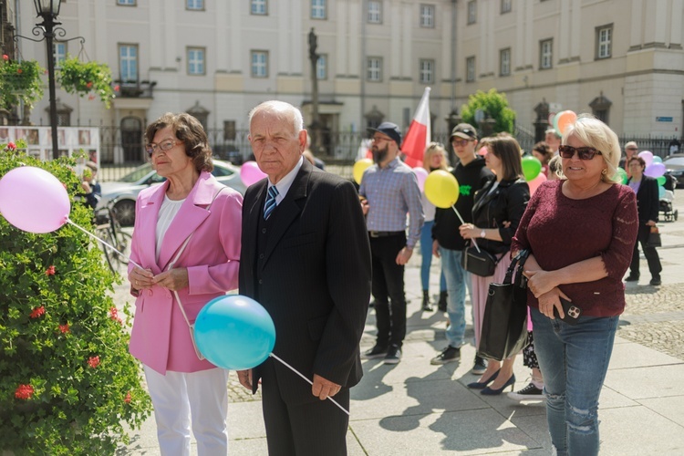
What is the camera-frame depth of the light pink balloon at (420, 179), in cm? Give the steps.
Edge pixels: (414, 167), (423, 191)
Real size parallel to the image plane: about 31.6 cm
Size in pixels = sqrt((423 - 414)^2 + (191 - 167)^2) = 26 px
Focal length: about 650 px
Distance from the camera = focal length * real size / size in pixels = 650 * 31.6 / 26 = 790.0 cm
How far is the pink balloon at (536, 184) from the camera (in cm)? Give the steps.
Edge pixels: (546, 176), (529, 194)
Real size parallel to the image plane: about 26.2 cm
Size in pixels = sqrt((546 - 529)^2 + (194 - 176)^2) = 25 px
Distance from the camera = focal length * real size / size in pixels = 650 * 26.2 / 25 = 681.2 cm
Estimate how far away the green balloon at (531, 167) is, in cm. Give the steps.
Edge pixels: (529, 155), (529, 181)
Real size parallel to the image plane: about 27.2 cm
Size in pixels = 181 - 155 = 26 px
Distance from the camera = focal length * real size / size in pixels = 650 * 27.2 / 26 = 680.0 cm
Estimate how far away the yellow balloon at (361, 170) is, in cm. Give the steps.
Edge pixels: (371, 159), (356, 182)
Real size parallel to the image plane: about 36.2 cm
Size in pixels = sqrt((371 - 356)^2 + (182 - 159)^2) = 27 px
Distance from the camera = focal length * real size / size in pixels = 650 * 36.2 / 27 = 871.5 cm
